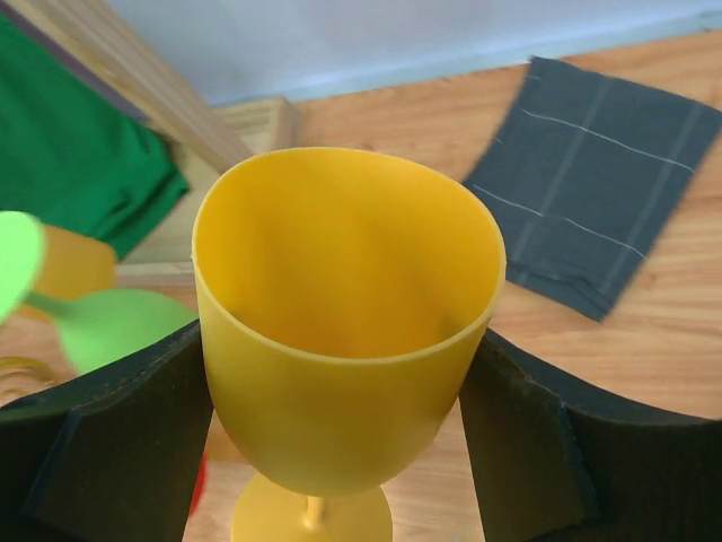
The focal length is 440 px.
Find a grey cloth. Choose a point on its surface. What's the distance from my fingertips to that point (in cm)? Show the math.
Where the fingertips would meet: pixel (338, 326), depth ≈ 14.9 cm
Grey cloth: pixel (588, 166), depth ≈ 43.6 cm
Forward = object depth − fingertip depth = 43.6 − 14.9 = 28.7 cm
Right of the fingertips ≈ 23.8 cm
Down from the fingertips ≈ -12.2 cm
Straight-line distance = √(forward² + right² + down²) = √(28.7² + 23.8² + (-12.2)²) = 39.2 cm
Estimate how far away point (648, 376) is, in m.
0.39
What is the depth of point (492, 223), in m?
0.11
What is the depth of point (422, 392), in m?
0.09
